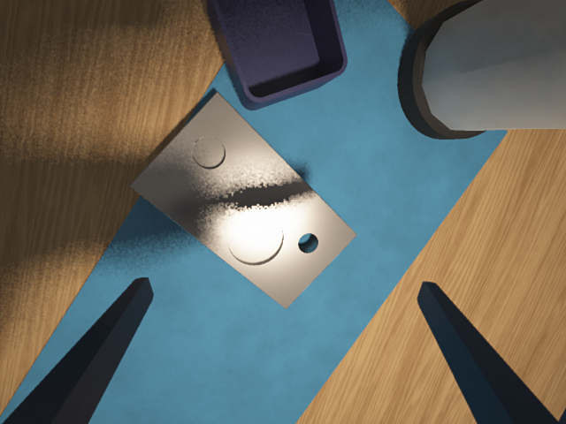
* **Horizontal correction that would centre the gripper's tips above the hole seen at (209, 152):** 5.5 centimetres
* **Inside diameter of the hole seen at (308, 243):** 1.5 centimetres
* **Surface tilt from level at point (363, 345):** 0°
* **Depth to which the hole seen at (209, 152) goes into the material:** 0.4 centimetres
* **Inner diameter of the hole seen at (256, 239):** 3.9 centimetres
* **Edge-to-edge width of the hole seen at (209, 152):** 2.0 centimetres
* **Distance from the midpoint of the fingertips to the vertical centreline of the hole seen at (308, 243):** 4.2 centimetres
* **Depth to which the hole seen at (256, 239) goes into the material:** 0.4 centimetres
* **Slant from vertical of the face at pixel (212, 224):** 90°
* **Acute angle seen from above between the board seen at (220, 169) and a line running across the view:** 45°
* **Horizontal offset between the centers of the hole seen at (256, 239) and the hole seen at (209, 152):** 6.5 centimetres
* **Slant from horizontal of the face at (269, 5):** 0°
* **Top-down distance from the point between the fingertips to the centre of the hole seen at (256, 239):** 1.1 centimetres
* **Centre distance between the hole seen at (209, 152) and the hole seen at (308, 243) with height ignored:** 9.2 centimetres
